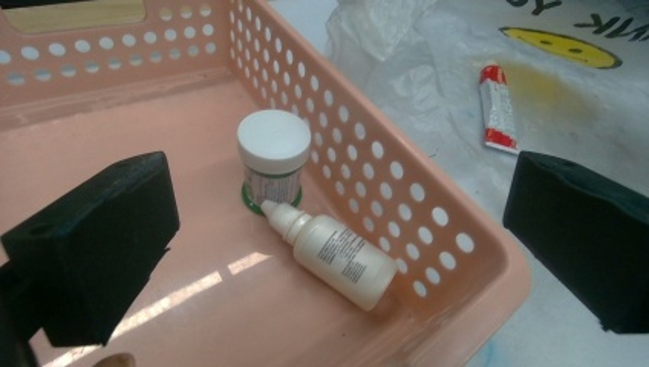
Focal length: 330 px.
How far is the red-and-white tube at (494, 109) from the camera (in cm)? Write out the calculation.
Real size ≈ 2.7 cm
Edges: (483, 111), (512, 108)
Size in the image = sqrt((512 - 483)^2 + (111 - 108)^2) = 29 px
Distance = focal length * real size / size in the image = 330 * 2.7 / 29 = 30.7 cm
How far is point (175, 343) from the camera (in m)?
0.16
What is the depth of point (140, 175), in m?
0.07
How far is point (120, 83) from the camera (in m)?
0.26
